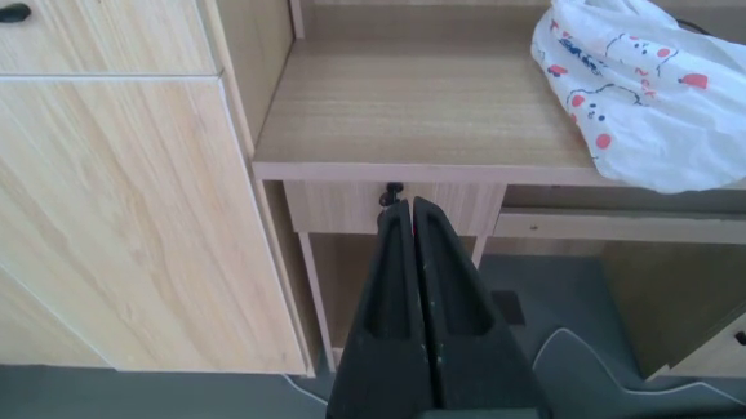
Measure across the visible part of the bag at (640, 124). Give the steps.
Physical span: about 18.3 cm
Edges: (620, 180), (678, 27)
Span in the image = sqrt((678 - 620)^2 + (180 - 27)^2) = 164 px
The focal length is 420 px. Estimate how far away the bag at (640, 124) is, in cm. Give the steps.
Distance = focal length * physical span / span in the image = 420 * 18.3 / 164 = 46.9 cm
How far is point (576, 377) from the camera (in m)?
1.071
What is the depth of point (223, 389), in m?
1.030
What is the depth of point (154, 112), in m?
0.474
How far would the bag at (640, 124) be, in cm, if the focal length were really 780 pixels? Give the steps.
Distance = focal length * physical span / span in the image = 780 * 18.3 / 164 = 87.0 cm
